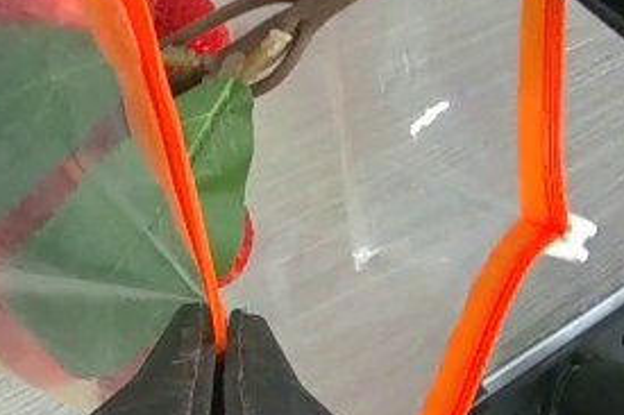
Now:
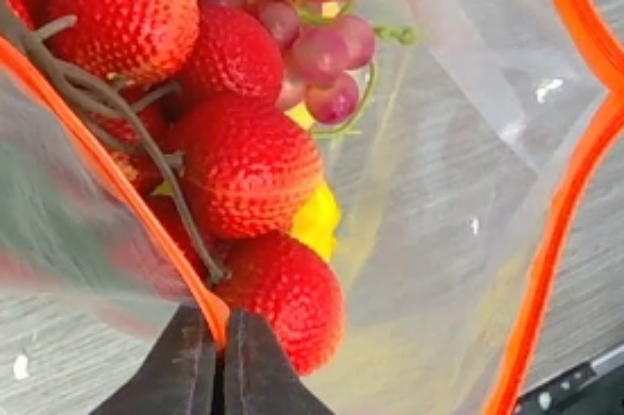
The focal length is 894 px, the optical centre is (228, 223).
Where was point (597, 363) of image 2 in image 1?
[488, 381]
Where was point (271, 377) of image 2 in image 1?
on the gripper
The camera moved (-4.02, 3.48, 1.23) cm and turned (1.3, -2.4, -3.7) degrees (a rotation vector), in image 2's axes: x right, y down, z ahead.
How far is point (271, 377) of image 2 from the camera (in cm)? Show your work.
Match in image 1: it moves with the camera, so can't triangulate
Depth by eye ≈ 10.9 cm
